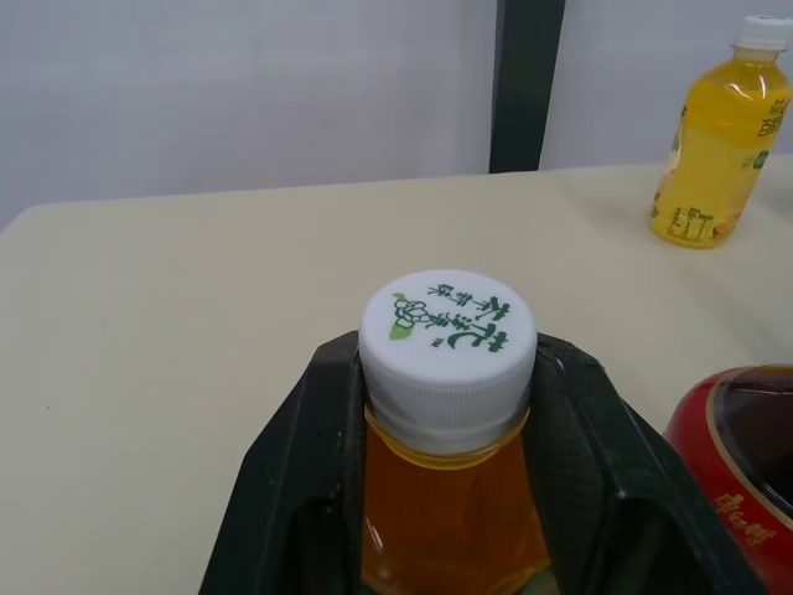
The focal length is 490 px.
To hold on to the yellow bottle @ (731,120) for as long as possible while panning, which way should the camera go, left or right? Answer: right
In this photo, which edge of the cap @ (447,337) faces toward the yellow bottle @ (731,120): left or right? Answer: right
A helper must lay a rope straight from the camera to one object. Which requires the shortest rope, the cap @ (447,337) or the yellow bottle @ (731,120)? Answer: the cap
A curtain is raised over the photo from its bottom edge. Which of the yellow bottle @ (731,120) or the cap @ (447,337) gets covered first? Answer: the cap
